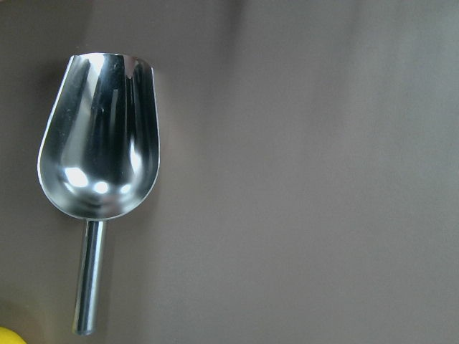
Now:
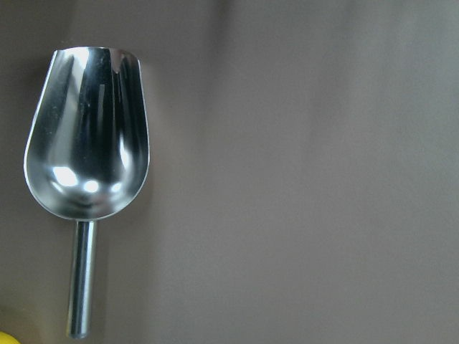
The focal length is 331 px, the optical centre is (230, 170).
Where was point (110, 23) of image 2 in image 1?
[124, 31]
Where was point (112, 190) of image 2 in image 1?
[122, 191]
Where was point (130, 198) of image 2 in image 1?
[139, 200]
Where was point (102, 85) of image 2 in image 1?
[116, 90]
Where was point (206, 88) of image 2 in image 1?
[215, 96]
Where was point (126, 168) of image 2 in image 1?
[136, 170]
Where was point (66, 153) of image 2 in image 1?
[78, 155]
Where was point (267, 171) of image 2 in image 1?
[270, 177]
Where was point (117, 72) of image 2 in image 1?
[131, 77]
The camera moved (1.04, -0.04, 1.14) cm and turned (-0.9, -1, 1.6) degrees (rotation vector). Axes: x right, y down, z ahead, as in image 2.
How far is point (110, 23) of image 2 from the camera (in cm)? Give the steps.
Match in image 1: (124, 31)
Lens distortion: small
Corrected for the turn = (124, 31) rotated by (0.9, 1, -1.6) degrees = (126, 29)
Shift in x = 126 - 110 = 16 px
Pixels from centre = 126 - 230 = -104 px
Depth = (focal length * move right - pixels from centre * move ahead) / shift = (331 * 1.04 - (-104) * 1.14) / 16 = (344.24 - (-118.56)) / 16 = 462.8 / 16 = 28.9 cm
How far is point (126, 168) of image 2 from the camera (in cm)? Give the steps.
Match in image 1: (136, 170)
Lens distortion: small
Corrected for the turn = (136, 170) rotated by (0.9, 1, -1.6) degrees = (142, 167)
Shift in x = 142 - 126 = 16 px
Pixels from centre = 142 - 230 = -88 px
Depth = (focal length * move right - pixels from centre * move ahead) / shift = (331 * 1.04 - (-88) * 1.14) / 16 = (344.24 - (-100.32)) / 16 = 444.56 / 16 = 27.8 cm
